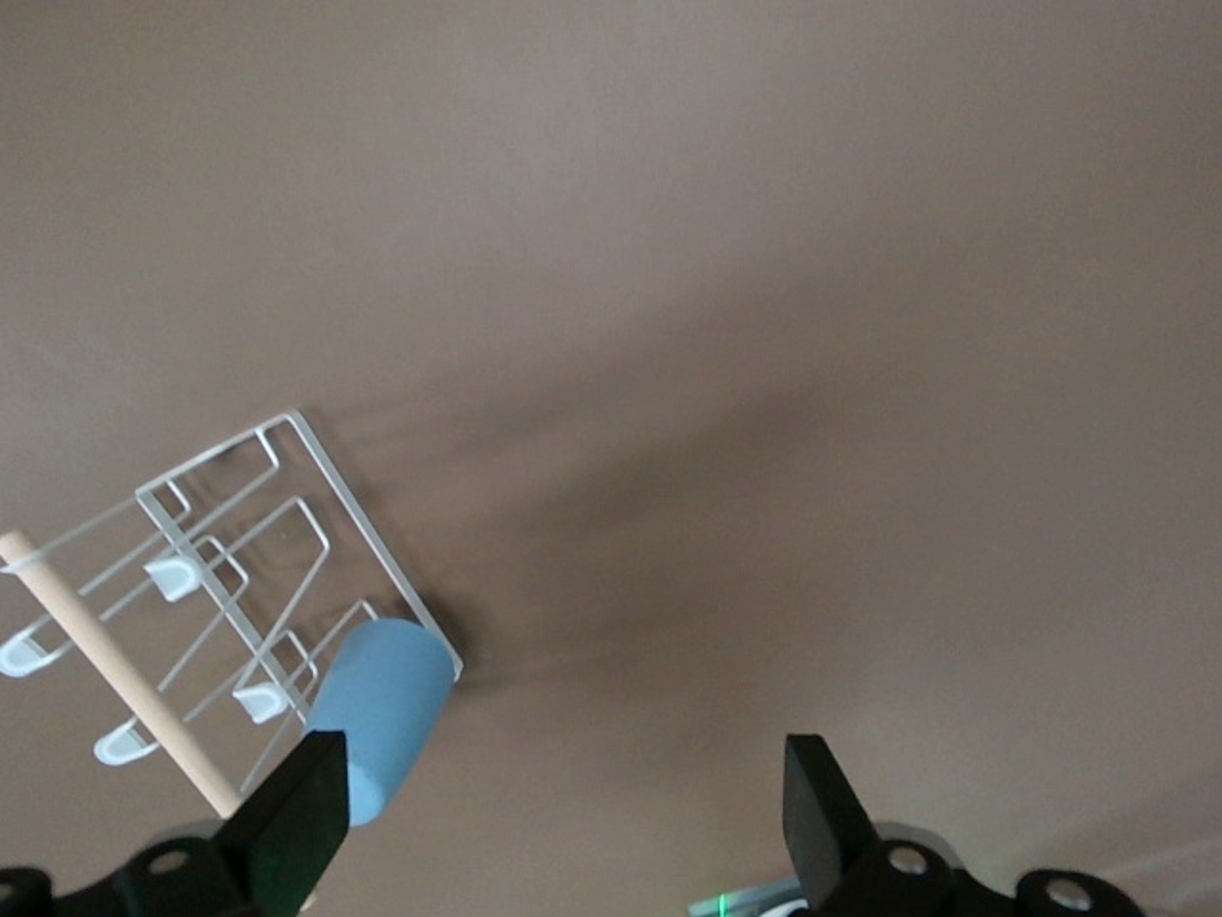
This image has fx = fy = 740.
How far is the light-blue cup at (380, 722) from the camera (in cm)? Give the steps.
Actual size ≈ 6.9 cm
Endpoints: (318, 691), (424, 744)
Size in the image = sqrt((424 - 318)^2 + (744 - 691)^2) = 119 px
Depth = focal length * actual size / size in the image = 740 * 6.9 / 119 = 42.9 cm
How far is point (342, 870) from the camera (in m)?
0.627
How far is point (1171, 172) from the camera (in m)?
0.425
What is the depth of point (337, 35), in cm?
41.3
